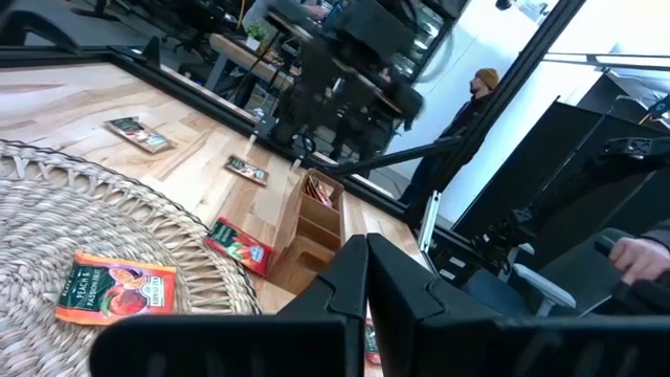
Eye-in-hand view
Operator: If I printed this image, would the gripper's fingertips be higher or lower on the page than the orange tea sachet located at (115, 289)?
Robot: In the image, the gripper's fingertips appear higher than the orange tea sachet located at (115, 289).
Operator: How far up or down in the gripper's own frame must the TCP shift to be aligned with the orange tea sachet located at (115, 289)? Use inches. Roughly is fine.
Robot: You'd move 4 in down.
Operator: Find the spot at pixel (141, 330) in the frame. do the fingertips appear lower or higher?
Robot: The fingertips are higher in the frame.
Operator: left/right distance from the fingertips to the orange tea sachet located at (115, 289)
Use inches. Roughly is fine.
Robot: 7 in to the left, more or less.
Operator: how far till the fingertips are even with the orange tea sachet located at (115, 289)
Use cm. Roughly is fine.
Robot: That'd be 11 cm.
